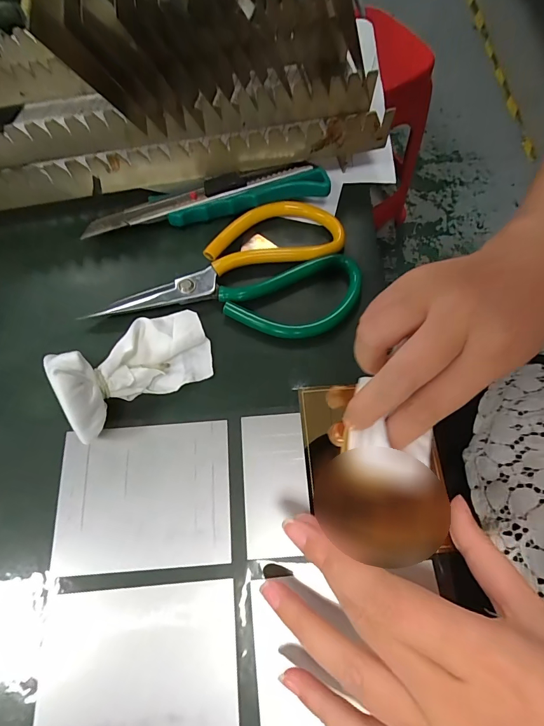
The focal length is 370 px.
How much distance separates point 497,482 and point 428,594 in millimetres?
194

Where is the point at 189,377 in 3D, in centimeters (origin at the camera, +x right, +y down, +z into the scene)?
(-5.4, 1.0, 23.8)

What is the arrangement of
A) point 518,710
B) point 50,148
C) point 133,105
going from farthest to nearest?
point 50,148 → point 133,105 → point 518,710

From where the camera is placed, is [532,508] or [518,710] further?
[532,508]

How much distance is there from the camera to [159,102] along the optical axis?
0.800 ft

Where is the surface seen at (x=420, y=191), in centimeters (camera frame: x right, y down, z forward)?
(46.3, -53.4, 114.9)

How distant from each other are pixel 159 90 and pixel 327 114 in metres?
0.13

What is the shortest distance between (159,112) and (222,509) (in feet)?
0.86

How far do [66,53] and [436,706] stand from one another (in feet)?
1.18

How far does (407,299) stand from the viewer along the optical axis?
189 mm

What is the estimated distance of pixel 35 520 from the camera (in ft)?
0.70

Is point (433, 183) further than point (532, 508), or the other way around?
point (433, 183)

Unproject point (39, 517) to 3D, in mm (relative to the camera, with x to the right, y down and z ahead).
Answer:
(-136, 90, 214)

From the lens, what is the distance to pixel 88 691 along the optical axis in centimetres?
18.7

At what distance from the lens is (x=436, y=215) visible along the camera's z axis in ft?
3.78

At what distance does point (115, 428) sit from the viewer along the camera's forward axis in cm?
23.0

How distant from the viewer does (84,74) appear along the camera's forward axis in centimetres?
22.0

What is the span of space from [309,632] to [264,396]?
0.13 metres

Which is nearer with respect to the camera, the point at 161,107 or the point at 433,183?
the point at 161,107

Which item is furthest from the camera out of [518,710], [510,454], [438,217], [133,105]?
[438,217]

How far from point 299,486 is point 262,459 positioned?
0.089ft

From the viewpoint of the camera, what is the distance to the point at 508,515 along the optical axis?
0.28 m

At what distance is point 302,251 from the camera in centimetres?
26.4
